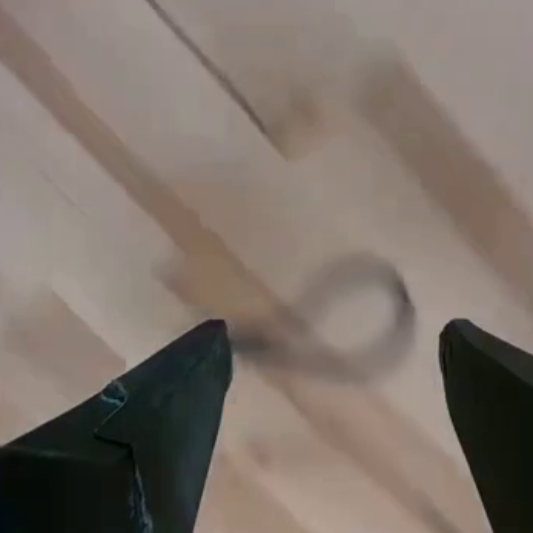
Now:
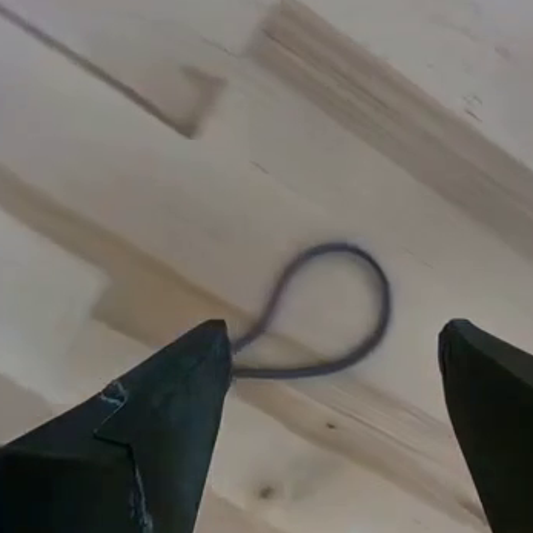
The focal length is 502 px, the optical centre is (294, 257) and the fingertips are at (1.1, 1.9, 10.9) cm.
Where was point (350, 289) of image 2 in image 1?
[374, 301]
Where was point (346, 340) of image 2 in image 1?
[359, 341]
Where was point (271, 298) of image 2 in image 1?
[304, 292]
